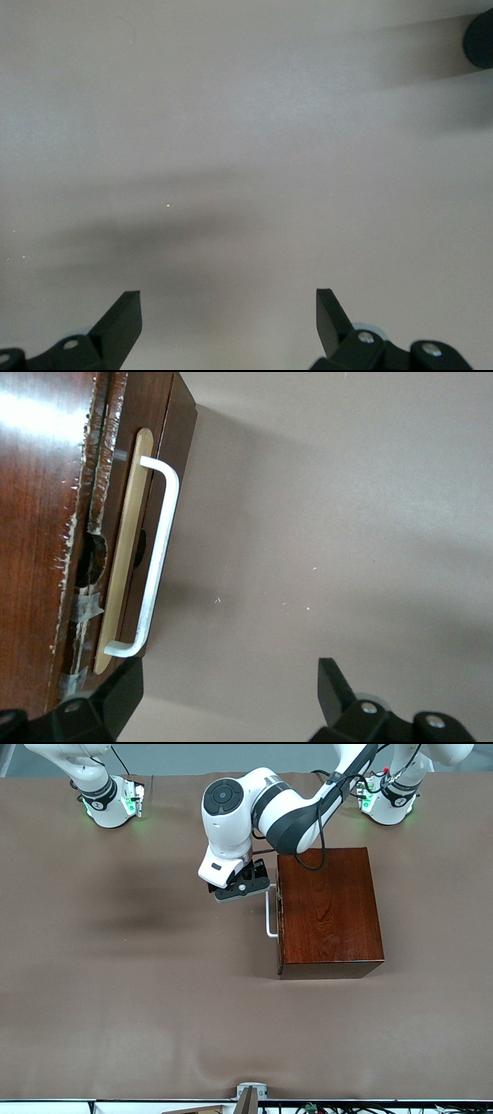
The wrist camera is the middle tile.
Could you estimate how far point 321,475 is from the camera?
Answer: 374 millimeters
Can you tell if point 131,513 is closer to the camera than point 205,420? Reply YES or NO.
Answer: YES
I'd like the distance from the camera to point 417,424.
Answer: 361 millimeters
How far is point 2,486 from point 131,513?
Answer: 78 millimeters
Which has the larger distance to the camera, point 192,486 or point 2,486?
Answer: point 192,486
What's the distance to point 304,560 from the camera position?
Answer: 389 millimeters
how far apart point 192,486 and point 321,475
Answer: 163 millimeters
